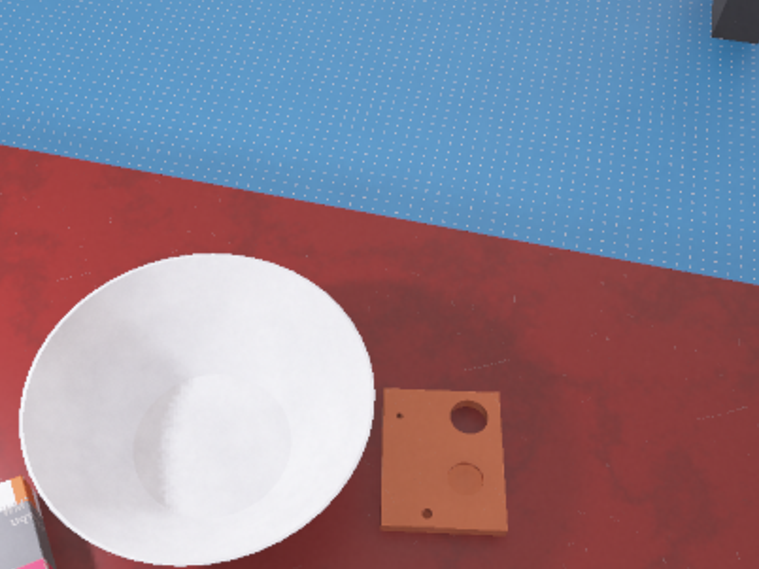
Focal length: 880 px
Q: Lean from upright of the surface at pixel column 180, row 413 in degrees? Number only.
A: 90
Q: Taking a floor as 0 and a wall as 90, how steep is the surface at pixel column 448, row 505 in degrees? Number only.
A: 0
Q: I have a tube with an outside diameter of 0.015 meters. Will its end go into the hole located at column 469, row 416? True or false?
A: true
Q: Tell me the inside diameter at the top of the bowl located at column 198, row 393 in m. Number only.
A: 0.225
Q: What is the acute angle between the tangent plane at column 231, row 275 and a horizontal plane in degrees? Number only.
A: 54
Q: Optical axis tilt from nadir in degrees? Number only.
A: 36
